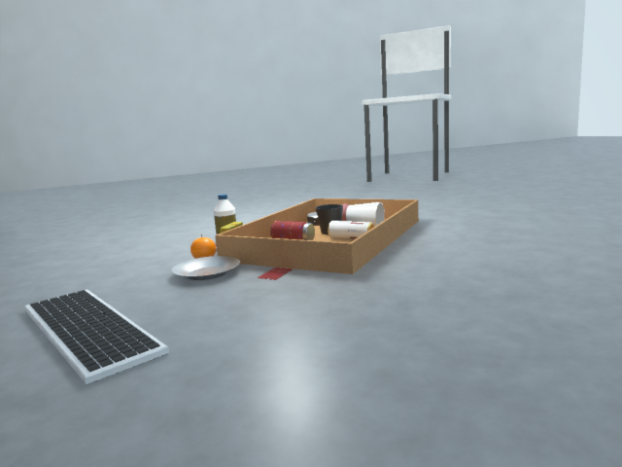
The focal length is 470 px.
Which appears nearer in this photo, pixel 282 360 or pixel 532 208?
pixel 282 360

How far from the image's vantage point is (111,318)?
35.57 inches

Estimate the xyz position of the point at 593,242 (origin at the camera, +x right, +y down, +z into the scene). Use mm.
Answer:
(741, 24, 1236)

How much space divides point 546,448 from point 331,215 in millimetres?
1037

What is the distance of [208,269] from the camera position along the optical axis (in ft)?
3.99

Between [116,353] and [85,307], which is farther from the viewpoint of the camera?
[85,307]

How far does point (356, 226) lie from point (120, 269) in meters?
0.68

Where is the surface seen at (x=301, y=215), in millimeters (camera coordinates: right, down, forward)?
(-33, -65, 1700)

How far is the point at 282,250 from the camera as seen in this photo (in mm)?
1192

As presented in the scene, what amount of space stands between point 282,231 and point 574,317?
831 mm

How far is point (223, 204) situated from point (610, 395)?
1135 mm

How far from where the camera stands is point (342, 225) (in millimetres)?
1421

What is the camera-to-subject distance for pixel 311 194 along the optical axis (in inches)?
95.27

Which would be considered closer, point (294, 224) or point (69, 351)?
point (69, 351)

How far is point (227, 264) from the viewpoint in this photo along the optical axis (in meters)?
1.23

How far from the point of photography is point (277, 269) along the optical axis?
119.4 cm

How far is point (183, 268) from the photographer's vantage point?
3.983 ft
